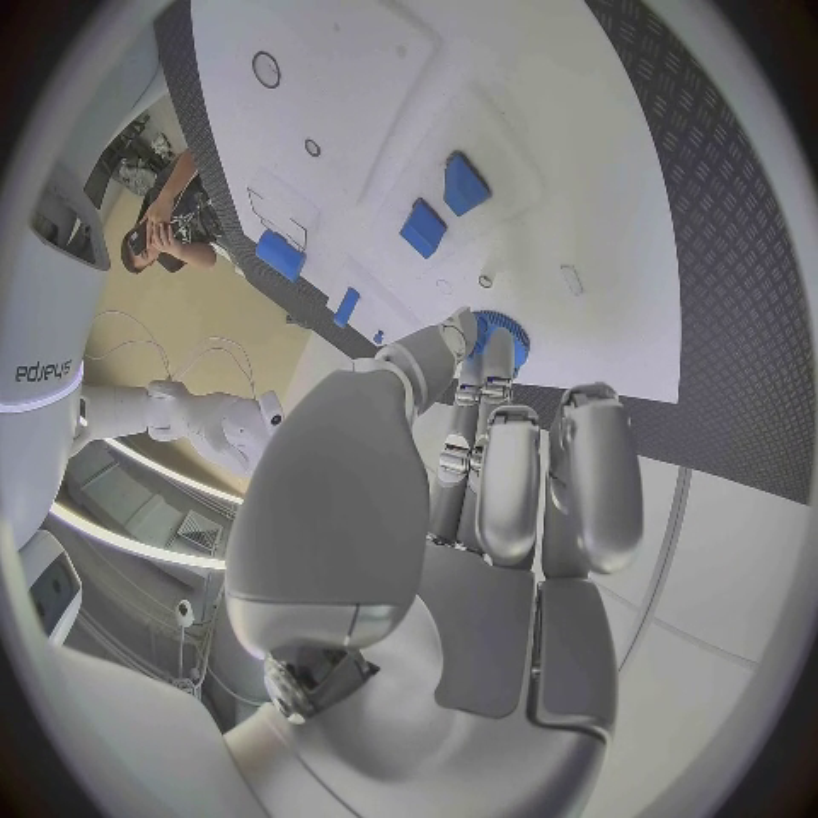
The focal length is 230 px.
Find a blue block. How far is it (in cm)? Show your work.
Pixel: (425, 229)
Edges: (410, 215), (439, 244)
Size in pixels = √((439 − 410)² + (244 − 215)²) = 41 px
Physical size ≈ 2.1 cm
Distance from the camera = focal length × physical size ÷ size in pixels = 230 × 2.1 ÷ 41 = 11.8 cm
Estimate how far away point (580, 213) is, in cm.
7.6
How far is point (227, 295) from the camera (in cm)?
185.0
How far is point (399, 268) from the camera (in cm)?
18.9
